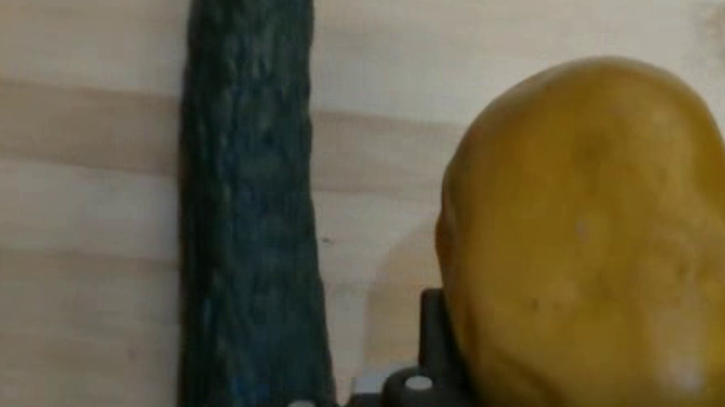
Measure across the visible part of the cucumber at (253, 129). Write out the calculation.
True size ≈ 3.3 cm
Endpoints: (181, 129), (310, 130)
Size in pixels = sqrt((310 - 181)^2 + (130 - 129)^2) = 129 px
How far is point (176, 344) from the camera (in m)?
0.260
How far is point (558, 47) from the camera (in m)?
0.295
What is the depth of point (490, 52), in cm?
29.5
